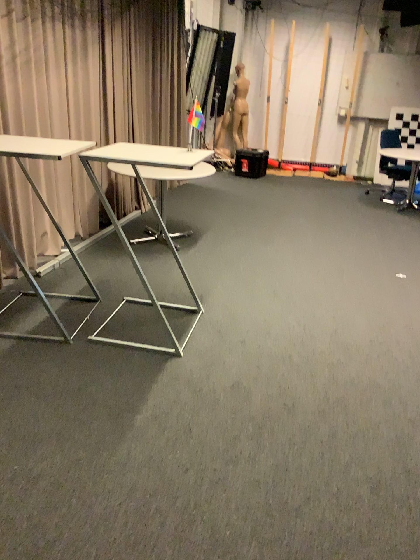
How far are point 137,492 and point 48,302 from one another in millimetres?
1741

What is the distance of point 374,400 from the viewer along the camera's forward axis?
2.42 m

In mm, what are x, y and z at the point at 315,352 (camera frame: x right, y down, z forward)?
(645, 477, 2832)

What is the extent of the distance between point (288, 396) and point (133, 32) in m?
3.99

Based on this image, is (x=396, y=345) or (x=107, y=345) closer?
(x=107, y=345)

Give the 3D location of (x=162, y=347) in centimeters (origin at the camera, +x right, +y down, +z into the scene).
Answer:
(-28, 44, 276)

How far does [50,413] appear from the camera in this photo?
2.19 metres

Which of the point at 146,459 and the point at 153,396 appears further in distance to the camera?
the point at 153,396

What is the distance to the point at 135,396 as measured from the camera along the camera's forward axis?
7.70 ft

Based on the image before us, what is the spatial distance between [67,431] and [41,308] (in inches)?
45.5

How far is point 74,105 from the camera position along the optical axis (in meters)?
3.94

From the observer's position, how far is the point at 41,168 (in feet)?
12.2

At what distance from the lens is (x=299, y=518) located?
5.69ft

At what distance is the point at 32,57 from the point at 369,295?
3.08 metres

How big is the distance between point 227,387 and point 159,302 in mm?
987

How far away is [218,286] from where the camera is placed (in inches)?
143

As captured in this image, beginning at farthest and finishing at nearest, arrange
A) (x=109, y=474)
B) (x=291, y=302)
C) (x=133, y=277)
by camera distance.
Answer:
(x=133, y=277)
(x=291, y=302)
(x=109, y=474)

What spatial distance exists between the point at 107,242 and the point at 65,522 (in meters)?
2.97

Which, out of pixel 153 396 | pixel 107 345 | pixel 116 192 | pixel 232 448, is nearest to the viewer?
pixel 232 448

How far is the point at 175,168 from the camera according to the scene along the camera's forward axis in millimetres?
3971

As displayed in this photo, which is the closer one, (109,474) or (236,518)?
(236,518)

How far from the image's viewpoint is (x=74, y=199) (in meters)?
4.14

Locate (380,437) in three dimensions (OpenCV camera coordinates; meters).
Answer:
(0.80, 0.76, 2.16)
